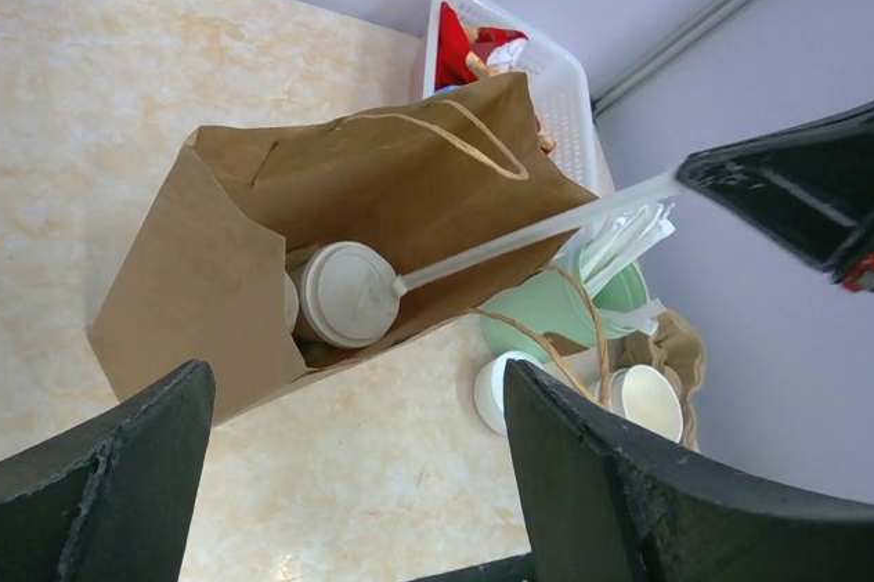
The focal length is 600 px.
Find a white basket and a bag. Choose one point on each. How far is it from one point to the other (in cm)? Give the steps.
White basket: at (560, 98), depth ≈ 85.7 cm
Bag: at (418, 179), depth ≈ 44.7 cm
Difference in the image plane ≈ 31.6 cm
Depth difference = 85.7 − 44.7 = 41.0 cm
Distance = √(difference in the image plane² + depth difference²) = √(31.6² + 41.0²) = 51.8 cm
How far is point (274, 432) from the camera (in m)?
0.553
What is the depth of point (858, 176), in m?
0.252
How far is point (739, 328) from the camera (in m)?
0.867
